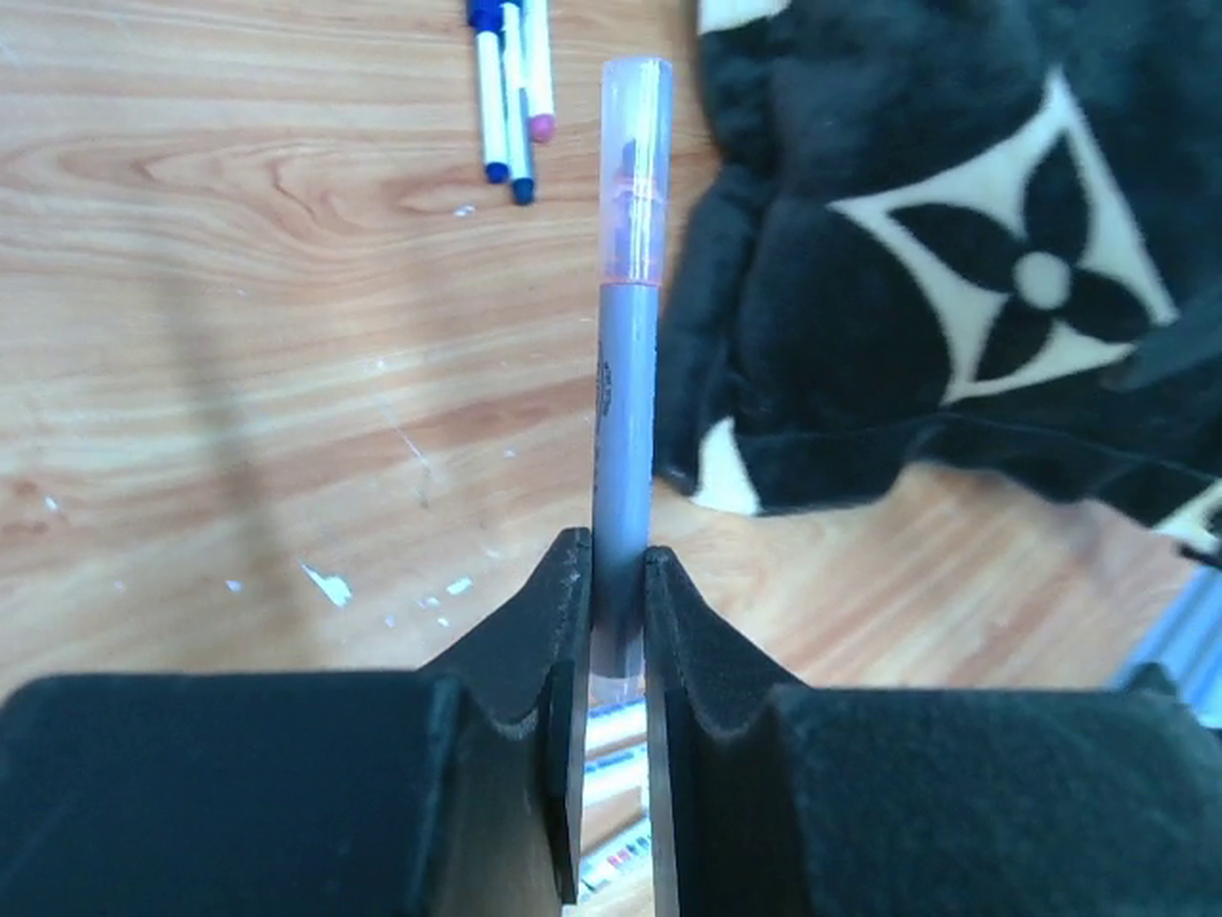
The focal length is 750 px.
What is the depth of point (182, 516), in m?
0.218
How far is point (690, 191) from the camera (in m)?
0.383
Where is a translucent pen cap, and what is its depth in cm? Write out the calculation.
Pixel: (634, 180)
Edges: (632, 283), (638, 57)
Size in the image = √((638 − 632)² + (283 − 57)²) = 226 px
Real size ≈ 3.7 cm
Depth = focal length × real size / size in the image = 750 × 3.7 / 226 = 12.3 cm
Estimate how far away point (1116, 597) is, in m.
0.509
